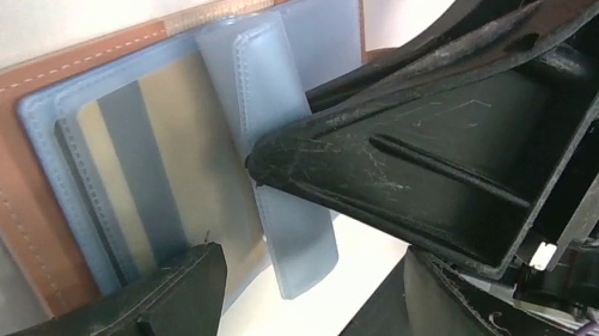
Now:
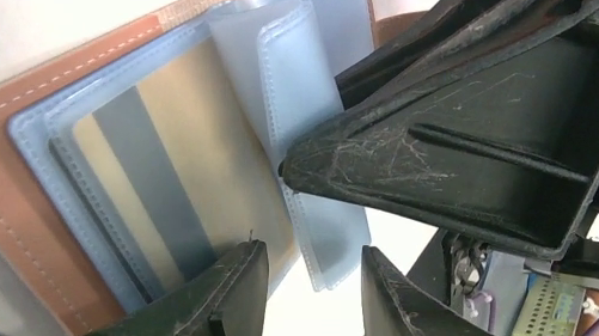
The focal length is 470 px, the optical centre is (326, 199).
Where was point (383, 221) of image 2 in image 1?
[354, 240]
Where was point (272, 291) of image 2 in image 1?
[236, 293]
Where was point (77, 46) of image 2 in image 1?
[89, 39]
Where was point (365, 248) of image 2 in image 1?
moved
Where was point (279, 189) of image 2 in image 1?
[259, 195]
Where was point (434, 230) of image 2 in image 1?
[402, 254]
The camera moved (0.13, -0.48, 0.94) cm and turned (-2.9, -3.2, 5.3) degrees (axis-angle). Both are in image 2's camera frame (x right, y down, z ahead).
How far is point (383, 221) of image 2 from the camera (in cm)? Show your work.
Same point in image 1: (354, 240)
Lens distortion: small
Corrected for the turn = (354, 240) rotated by (2.9, 3.2, -5.3) degrees = (383, 212)
Shift in y = 212 - 221 = -9 px, too small to triangulate
Estimated depth ~ 26.0 cm
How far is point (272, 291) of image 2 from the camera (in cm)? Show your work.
Same point in image 1: (236, 293)
Lens distortion: small
Corrected for the turn = (236, 293) rotated by (2.9, 3.2, -5.3) degrees = (271, 274)
Shift in y = 274 - 291 = -17 px
Pixels from centre = 274 - 199 = 75 px
Depth = (focal length * move down - pixels from centre * move ahead) / shift = (470 * (-0.48) - 75 * 0.94) / (-17) = (-225.6 - 70.5) / (-17) = -296.1 / (-17) = 17.4 cm
